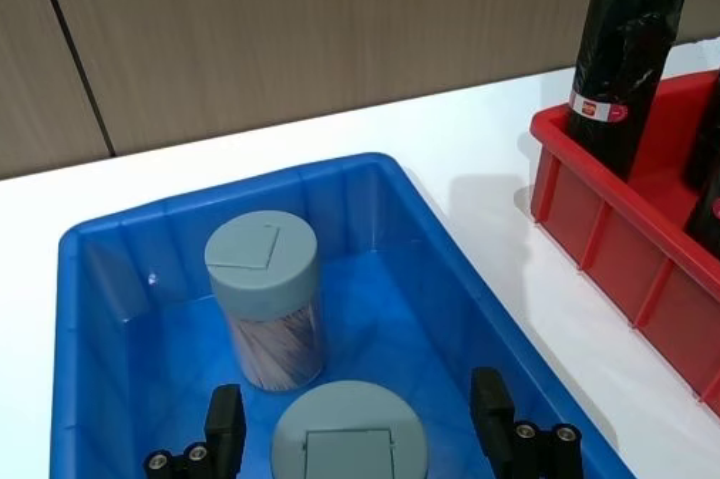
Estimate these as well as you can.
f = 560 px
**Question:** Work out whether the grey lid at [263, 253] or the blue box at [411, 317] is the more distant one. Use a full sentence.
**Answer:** For the grey lid at [263, 253] versus the blue box at [411, 317], the deeper object is the blue box.

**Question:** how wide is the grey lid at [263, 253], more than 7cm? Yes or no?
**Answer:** No.

